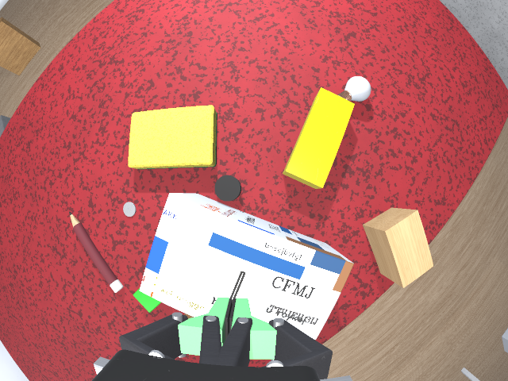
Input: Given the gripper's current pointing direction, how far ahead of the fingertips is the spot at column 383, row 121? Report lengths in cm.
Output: 14.3
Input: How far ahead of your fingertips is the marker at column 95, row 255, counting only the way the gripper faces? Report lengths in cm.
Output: 14.0
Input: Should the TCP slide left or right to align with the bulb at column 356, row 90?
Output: right
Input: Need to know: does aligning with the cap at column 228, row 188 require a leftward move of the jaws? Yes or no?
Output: Yes.
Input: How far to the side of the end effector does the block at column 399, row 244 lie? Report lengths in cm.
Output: right by 16.0
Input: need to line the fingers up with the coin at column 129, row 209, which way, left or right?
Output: left
